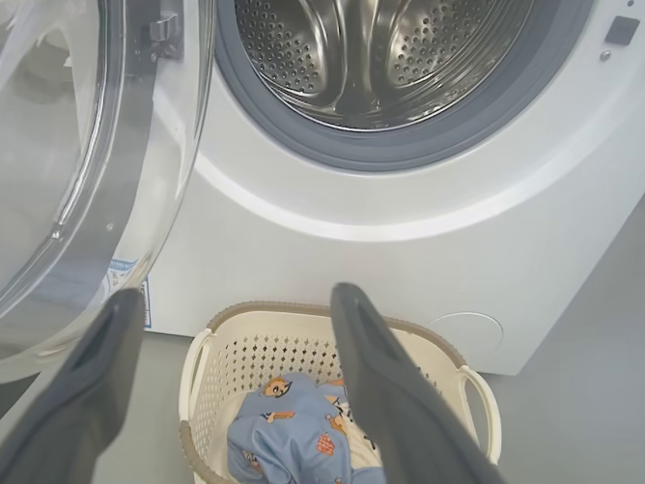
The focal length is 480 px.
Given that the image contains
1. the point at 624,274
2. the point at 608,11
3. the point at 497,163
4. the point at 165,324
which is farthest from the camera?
the point at 624,274

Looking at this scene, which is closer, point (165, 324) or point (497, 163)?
point (497, 163)

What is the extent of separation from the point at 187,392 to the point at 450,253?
310mm

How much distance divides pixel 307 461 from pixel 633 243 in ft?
2.996

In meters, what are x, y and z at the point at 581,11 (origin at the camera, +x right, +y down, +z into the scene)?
(0.210, -0.189, 0.413)

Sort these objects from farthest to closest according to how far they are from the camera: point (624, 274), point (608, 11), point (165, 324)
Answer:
1. point (624, 274)
2. point (165, 324)
3. point (608, 11)

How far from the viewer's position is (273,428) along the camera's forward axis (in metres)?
0.470

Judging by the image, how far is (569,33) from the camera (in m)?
0.424

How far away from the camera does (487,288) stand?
0.581 meters

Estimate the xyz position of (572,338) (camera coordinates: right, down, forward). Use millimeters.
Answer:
(374, 146, 800)

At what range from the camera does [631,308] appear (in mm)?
891

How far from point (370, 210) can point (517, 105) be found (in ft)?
0.553

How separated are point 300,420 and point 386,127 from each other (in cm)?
30.2

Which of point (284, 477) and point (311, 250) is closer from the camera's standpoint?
point (284, 477)

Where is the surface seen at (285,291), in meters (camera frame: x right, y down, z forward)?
(-0.046, 0.058, 0.572)

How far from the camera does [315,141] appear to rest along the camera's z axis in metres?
0.475

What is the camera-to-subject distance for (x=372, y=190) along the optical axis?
1.683 feet

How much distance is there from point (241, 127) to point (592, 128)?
32.4 cm

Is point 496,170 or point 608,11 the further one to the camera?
point 496,170

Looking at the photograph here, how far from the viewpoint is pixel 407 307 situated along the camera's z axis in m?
0.596

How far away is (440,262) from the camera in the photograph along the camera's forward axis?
1.818 feet

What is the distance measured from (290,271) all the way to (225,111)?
0.659 feet

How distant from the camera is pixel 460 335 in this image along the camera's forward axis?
629 mm
